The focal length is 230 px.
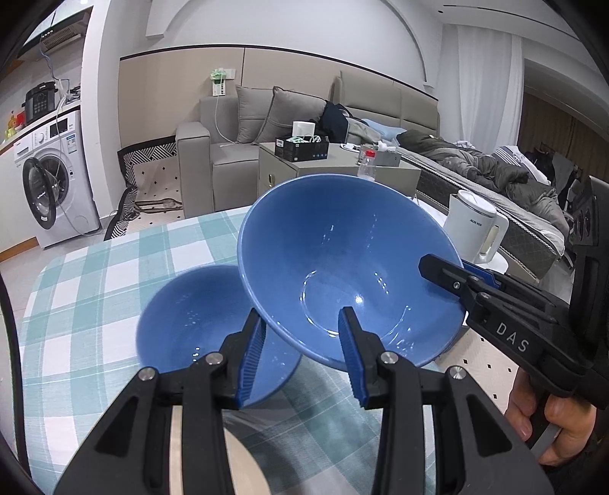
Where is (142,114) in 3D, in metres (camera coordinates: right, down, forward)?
(-1.264, -1.090, 1.263)

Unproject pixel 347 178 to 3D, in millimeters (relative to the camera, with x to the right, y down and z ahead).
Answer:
(41, -69, 208)

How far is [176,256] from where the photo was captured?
1.335ft

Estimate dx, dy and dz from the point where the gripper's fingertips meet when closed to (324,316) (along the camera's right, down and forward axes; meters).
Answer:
(0.018, 0.018, 0.058)

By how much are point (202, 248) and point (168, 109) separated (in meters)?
1.69

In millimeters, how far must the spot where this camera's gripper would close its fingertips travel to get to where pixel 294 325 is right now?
34

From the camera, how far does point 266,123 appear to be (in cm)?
140.3

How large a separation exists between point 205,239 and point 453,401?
48.4cm

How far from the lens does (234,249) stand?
0.44 m

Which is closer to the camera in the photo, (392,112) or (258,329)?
(258,329)

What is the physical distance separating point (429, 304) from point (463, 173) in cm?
156.4

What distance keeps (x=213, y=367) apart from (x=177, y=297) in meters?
0.20

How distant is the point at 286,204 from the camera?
0.19 metres

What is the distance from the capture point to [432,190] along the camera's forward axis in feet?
4.52

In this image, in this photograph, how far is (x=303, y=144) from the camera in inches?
30.38

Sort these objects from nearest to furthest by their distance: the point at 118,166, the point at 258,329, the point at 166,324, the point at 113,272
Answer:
the point at 258,329, the point at 166,324, the point at 113,272, the point at 118,166

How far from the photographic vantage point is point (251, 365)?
0.286 ft

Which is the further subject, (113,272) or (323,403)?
(113,272)

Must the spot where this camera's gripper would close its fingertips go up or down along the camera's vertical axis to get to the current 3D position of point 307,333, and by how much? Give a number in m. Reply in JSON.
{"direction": "down", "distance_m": 0.024}

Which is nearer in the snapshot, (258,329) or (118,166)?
(258,329)

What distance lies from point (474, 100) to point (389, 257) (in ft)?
11.39

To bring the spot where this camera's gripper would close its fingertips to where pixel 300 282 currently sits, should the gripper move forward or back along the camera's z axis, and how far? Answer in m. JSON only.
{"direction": "forward", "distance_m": 0.068}

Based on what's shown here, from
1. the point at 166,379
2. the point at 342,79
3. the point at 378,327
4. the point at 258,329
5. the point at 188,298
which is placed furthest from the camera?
the point at 342,79

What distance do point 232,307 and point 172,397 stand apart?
213 millimetres

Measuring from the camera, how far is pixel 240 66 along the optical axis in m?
1.39

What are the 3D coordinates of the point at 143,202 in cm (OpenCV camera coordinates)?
(-122.4, -38.7, 146.1)

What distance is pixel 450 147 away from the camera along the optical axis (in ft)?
4.73
